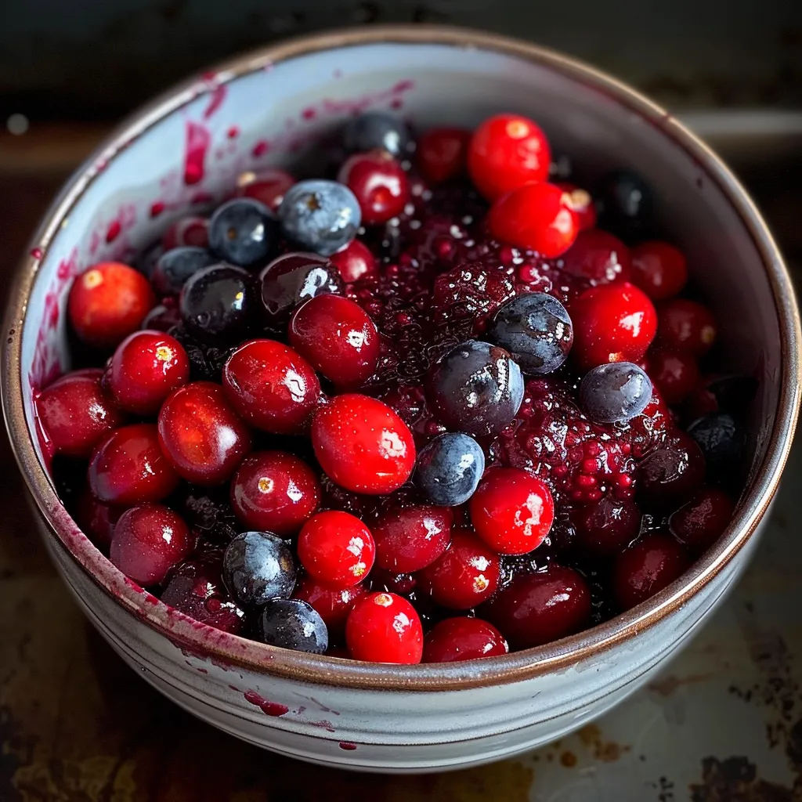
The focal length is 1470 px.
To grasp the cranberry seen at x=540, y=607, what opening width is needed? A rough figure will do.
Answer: Approx. 12 mm
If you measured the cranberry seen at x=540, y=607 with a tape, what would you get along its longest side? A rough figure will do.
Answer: Approx. 18 mm
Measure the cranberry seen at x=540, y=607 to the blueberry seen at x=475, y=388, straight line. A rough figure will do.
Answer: Approx. 39 mm
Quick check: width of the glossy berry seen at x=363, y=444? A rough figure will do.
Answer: Approx. 15 mm
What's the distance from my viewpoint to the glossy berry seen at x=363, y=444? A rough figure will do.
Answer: Approx. 243 mm
